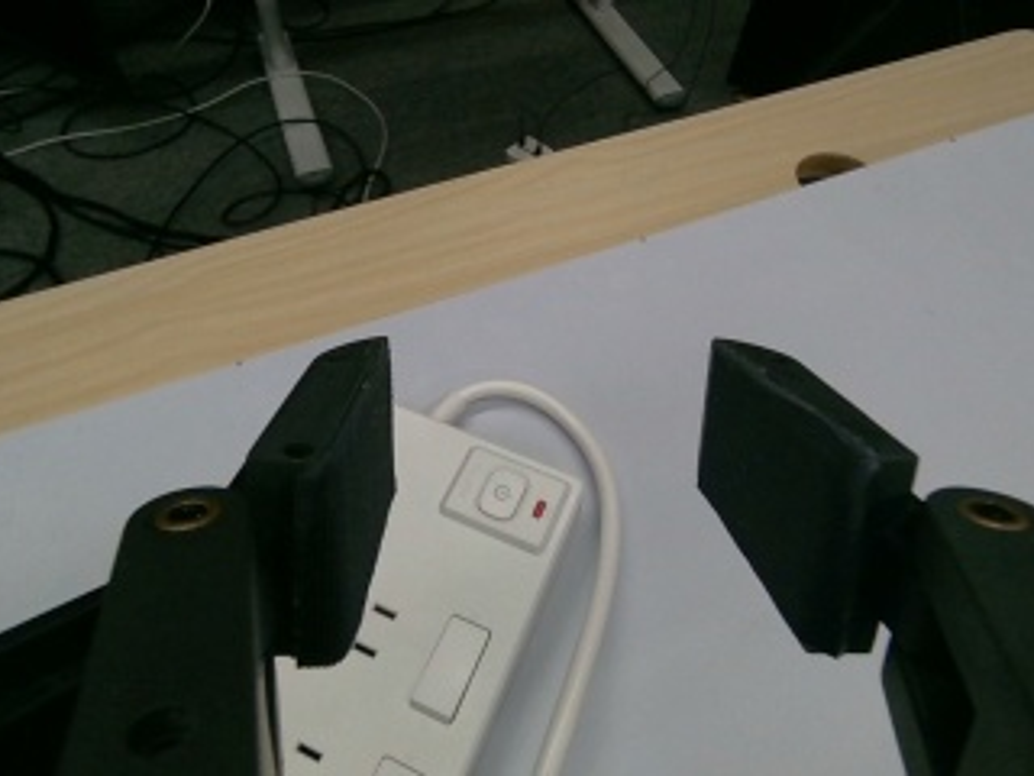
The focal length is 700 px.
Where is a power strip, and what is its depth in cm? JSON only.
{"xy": [386, 716], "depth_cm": 20.4}
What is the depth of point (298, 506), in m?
0.07
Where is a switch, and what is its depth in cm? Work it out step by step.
Position in the image: (444, 680)
Opposite edges: (429, 711), (472, 624)
Span in the image = sqrt((472 - 429)^2 + (711 - 624)^2) = 97 px
Real span ≈ 2.8 cm
Depth = focal length * real span / span in the image = 700 * 2.8 / 97 = 20.2 cm
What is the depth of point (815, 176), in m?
0.42
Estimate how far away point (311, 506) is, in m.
0.07
